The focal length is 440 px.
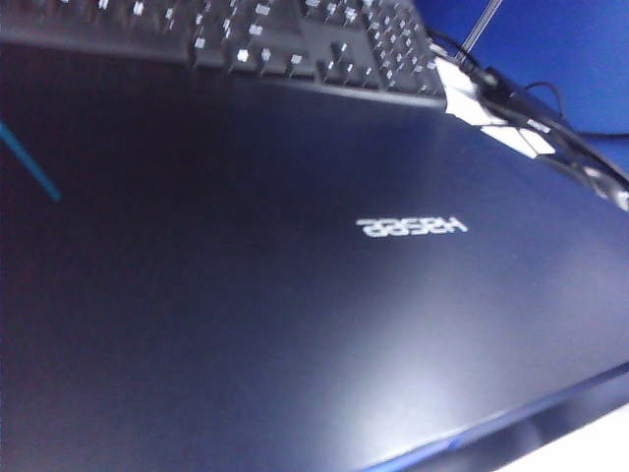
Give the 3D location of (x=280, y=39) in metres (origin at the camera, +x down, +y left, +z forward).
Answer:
(-0.141, 0.030, 0.321)

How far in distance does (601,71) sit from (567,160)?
0.959 feet

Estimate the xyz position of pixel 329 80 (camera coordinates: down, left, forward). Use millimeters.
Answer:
(-118, -5, 335)

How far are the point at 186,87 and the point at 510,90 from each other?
1.136 ft

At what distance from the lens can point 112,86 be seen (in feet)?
0.724

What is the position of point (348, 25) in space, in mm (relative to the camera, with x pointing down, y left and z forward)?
(-174, -21, 368)

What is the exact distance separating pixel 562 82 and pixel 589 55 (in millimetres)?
46

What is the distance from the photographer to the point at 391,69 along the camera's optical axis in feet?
1.236

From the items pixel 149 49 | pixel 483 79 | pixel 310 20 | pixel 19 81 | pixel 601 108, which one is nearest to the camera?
pixel 19 81

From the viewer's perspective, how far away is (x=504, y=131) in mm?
457

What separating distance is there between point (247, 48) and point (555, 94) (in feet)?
1.726

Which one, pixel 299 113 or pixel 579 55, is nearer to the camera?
pixel 299 113

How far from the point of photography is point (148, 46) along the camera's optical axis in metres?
0.261

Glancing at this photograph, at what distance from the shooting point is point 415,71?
39.3 cm

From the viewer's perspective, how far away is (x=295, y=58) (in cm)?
32.1

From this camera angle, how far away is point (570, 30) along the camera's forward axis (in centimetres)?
62.8

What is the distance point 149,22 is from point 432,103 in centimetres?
24.3

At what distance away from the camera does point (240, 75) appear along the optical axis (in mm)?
294

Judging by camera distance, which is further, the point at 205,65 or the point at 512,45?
the point at 512,45

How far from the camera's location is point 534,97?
50.9 cm

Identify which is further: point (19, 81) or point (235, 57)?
point (235, 57)

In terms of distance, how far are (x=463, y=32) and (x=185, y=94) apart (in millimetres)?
635

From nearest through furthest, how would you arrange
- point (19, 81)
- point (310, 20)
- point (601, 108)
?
1. point (19, 81)
2. point (310, 20)
3. point (601, 108)
